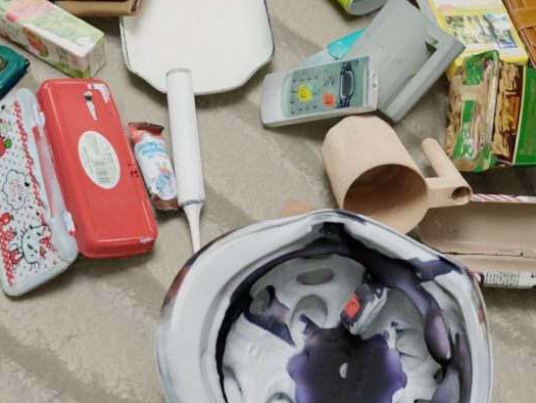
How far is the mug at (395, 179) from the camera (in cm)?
89.3
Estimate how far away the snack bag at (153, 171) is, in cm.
91.6
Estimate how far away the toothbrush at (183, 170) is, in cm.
90.0
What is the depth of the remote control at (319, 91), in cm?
94.5
